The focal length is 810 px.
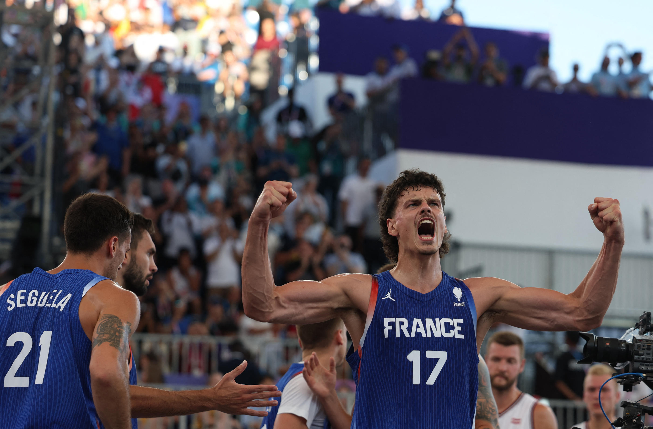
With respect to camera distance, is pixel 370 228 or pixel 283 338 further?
pixel 370 228

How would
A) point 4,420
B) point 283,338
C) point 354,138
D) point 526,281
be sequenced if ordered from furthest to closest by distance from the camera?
point 354,138, point 526,281, point 283,338, point 4,420

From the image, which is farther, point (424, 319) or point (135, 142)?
point (135, 142)

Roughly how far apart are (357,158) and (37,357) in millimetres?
12798

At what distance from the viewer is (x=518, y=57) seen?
19406 mm

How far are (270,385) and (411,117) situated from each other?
11503 mm

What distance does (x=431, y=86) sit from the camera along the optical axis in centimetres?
1526

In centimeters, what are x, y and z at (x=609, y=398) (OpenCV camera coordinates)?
(235, 153, 677)

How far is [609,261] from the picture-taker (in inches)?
159

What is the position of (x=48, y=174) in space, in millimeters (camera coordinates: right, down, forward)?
(-3812, -546, 11156)

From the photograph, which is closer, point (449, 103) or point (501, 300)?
point (501, 300)

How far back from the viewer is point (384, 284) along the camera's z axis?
416 cm

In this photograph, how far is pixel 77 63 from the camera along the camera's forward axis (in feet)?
43.9

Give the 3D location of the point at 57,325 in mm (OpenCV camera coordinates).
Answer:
(-1282, 529, 3871)

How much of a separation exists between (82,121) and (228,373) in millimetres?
10515

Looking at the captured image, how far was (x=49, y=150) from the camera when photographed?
440 inches

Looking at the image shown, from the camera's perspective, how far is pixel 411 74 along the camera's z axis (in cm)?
1558

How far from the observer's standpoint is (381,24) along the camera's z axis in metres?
18.5

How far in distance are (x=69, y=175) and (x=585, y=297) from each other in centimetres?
996

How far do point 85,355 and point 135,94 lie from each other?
1308cm

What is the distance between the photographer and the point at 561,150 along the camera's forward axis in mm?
15797

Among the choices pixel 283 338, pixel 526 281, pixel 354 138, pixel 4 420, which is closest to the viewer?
pixel 4 420

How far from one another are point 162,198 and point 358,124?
15.9 ft
